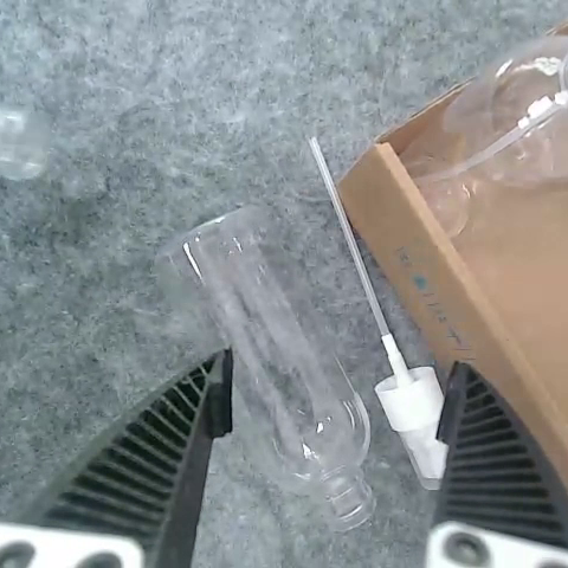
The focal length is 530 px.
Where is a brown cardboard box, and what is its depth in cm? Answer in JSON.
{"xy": [541, 298], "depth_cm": 27.1}
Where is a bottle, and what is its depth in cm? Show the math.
Pixel: (227, 266)
Edges: (203, 224), (352, 526)
Size in pixels = √((352 - 203)² + (526 - 224)²) = 337 px
Actual size ≈ 14.3 cm
Depth = focal length × actual size / size in pixels = 530 × 14.3 / 337 = 22.5 cm
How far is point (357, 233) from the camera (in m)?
0.25
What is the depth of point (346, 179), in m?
0.23
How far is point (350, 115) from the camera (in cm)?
25.8
